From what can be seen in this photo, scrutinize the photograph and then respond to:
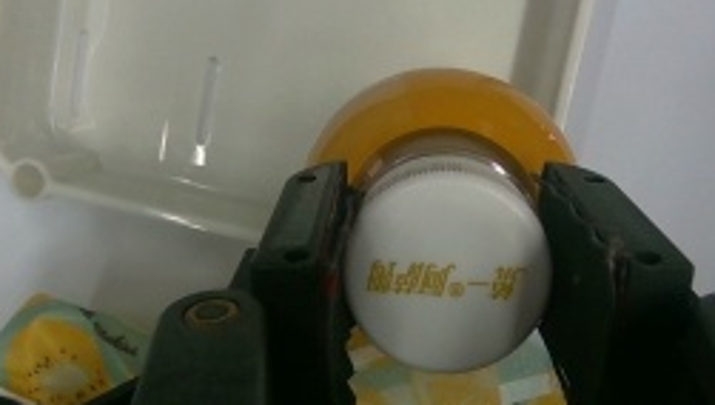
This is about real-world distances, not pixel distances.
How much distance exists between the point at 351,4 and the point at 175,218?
10.6 cm

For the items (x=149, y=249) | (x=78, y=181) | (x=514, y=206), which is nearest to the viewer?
(x=514, y=206)

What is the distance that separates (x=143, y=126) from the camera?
25.7cm

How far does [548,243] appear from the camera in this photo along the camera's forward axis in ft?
0.318

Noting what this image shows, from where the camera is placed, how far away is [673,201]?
242mm

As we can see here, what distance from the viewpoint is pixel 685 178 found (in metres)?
0.240

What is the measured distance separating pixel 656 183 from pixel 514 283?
18.0cm

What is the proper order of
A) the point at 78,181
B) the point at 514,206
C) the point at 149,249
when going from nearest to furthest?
the point at 514,206, the point at 78,181, the point at 149,249

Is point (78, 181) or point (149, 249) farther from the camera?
point (149, 249)

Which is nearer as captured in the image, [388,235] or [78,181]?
[388,235]

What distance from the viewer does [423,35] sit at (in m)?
0.239

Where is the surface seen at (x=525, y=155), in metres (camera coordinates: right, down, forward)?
(0.033, -0.009, 0.120)

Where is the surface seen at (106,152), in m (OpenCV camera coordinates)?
(-0.103, -0.021, 0.260)

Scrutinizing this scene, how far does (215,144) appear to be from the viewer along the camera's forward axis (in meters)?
0.255

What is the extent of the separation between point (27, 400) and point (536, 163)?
197mm

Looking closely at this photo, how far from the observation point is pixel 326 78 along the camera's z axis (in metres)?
0.246

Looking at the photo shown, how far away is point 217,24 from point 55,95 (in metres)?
0.073

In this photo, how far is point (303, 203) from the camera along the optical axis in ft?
0.312

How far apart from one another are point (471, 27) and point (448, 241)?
16.7 centimetres

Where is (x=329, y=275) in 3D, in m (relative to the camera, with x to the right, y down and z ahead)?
(-0.004, 0.009, 0.082)

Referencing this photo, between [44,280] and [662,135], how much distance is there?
0.881ft

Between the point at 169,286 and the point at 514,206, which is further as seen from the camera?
the point at 169,286

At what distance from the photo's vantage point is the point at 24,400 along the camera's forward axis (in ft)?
0.726
